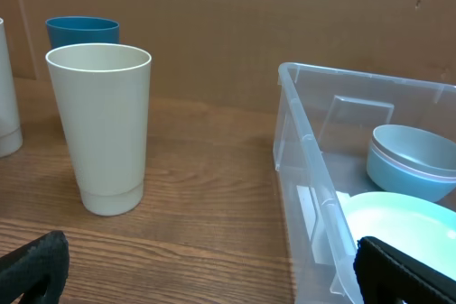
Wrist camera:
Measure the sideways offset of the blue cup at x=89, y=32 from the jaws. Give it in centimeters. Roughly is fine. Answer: Around 15 cm left.
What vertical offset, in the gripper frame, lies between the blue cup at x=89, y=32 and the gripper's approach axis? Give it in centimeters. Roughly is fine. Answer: Go 4 cm up.
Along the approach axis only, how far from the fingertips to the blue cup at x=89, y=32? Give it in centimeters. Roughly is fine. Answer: Around 30 cm to go.
